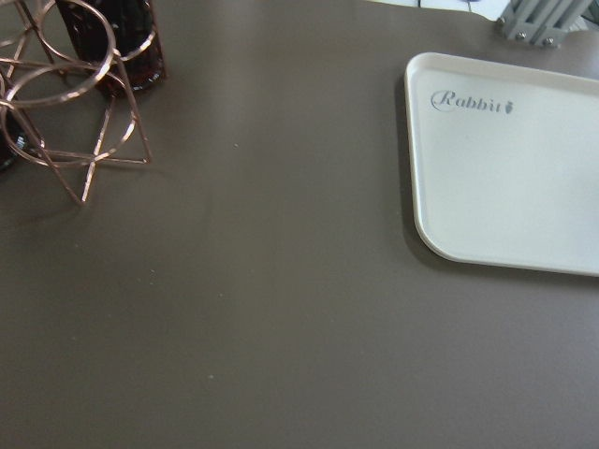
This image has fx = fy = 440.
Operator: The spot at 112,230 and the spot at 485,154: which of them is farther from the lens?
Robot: The spot at 485,154
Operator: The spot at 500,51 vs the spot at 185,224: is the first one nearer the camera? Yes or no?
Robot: No
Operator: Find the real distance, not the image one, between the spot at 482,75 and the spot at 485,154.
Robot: 10.0cm
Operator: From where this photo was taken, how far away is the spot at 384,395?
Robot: 30.6cm
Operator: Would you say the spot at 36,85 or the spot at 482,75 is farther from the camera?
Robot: The spot at 482,75
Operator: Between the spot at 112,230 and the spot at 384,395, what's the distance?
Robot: 23.2cm
